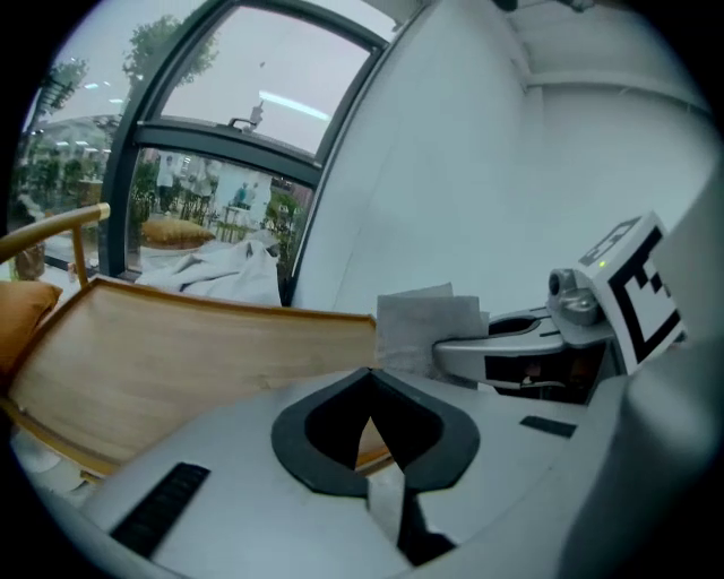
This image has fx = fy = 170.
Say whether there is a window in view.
Yes, there is.
Measure the straight-line distance from the point at (393, 283) to the cloth at (425, 327). Reply in plain English.
Approximately 0.273m.
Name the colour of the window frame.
Dark grey.
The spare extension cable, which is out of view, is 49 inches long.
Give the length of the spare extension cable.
The spare extension cable is 49 inches long.
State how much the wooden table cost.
I can't tell the table's price from the photo.
